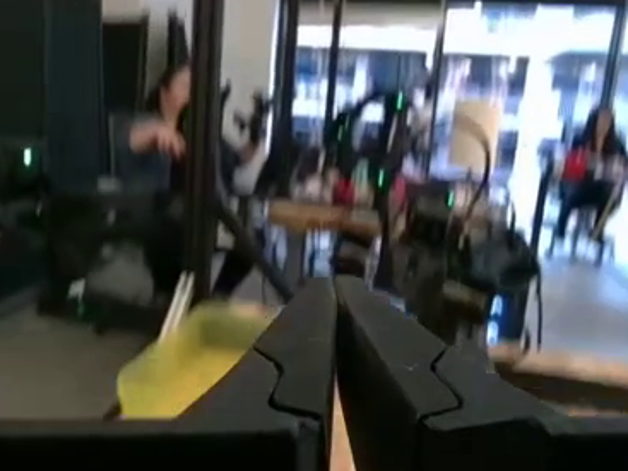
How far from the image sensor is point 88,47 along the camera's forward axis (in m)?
3.426

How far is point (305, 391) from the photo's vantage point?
0.211 feet

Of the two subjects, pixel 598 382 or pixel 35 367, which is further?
pixel 35 367

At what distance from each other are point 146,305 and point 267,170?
1.366 m

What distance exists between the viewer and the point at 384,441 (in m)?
0.074

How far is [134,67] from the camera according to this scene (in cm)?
369.0

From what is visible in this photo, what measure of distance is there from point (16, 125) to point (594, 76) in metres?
3.994

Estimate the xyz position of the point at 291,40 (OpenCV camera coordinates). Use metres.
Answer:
(-0.168, -1.445, 4.059)

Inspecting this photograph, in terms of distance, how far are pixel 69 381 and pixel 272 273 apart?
200.4 cm

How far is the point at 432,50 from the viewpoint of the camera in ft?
14.439

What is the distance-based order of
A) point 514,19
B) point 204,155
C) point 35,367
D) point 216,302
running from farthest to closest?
point 514,19, point 35,367, point 216,302, point 204,155

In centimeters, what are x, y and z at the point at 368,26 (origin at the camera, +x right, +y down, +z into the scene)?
(44.0, -169.4, 446.2)

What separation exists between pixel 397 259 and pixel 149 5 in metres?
3.625

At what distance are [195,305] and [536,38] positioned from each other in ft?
13.801

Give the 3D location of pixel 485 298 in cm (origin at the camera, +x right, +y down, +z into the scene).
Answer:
(18.9, 7.0, 62.8)

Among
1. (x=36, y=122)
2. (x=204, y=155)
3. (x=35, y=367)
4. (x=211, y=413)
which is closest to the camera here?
(x=211, y=413)

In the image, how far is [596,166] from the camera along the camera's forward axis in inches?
164.07

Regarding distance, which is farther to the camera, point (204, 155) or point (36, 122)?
point (36, 122)

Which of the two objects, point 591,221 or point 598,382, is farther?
point 591,221

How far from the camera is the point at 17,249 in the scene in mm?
841

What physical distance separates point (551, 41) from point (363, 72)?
1.446 metres

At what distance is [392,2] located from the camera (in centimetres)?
439.7

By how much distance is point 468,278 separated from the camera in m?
0.633
